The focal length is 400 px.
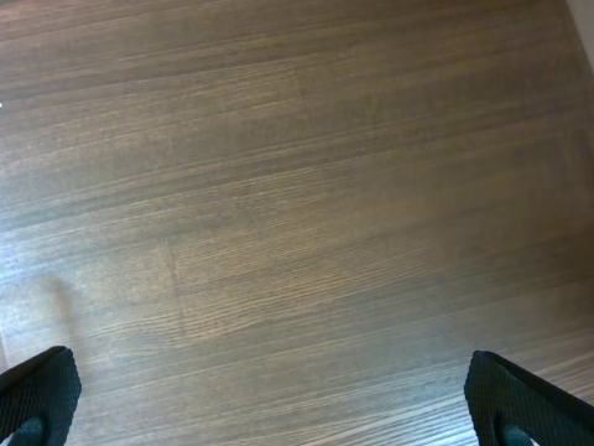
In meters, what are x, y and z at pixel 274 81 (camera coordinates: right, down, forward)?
(-0.024, -0.147, 0.415)

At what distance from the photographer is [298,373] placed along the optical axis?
38.5 cm

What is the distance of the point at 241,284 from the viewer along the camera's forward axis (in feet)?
1.275

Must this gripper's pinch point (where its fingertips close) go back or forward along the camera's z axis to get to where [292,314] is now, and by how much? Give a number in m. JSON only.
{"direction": "forward", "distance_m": 0.296}

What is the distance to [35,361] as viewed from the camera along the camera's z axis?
7.8 centimetres

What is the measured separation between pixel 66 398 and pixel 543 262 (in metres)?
0.454

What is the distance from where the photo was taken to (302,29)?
0.425 meters

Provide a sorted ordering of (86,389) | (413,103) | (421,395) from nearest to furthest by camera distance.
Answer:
(86,389) < (421,395) < (413,103)

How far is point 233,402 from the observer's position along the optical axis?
0.376m

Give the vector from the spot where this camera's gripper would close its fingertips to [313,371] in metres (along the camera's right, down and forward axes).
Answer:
(0.021, 0.107, 0.292)

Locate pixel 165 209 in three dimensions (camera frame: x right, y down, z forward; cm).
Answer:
(-13.0, -1.3, 38.9)

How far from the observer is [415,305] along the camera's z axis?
0.404m

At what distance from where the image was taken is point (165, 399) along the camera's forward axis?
369mm

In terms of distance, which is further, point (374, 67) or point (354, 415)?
point (374, 67)

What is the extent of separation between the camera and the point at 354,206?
1.343 feet

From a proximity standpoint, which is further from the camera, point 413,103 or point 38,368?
point 413,103

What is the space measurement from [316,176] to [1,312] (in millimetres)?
330

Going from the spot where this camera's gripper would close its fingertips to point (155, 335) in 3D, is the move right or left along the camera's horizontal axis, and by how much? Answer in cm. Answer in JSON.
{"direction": "left", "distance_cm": 12.9}

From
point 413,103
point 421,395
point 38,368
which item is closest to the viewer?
point 38,368

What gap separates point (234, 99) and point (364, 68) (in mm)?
141

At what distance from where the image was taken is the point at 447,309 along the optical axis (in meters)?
0.407

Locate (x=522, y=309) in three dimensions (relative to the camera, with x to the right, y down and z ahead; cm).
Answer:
(22.7, 8.7, 41.6)

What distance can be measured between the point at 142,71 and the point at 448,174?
332mm

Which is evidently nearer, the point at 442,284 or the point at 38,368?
the point at 38,368

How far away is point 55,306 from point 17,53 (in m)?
0.260

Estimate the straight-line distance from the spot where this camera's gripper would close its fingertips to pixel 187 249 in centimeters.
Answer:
30.9

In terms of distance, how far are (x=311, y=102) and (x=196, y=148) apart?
12.7 cm
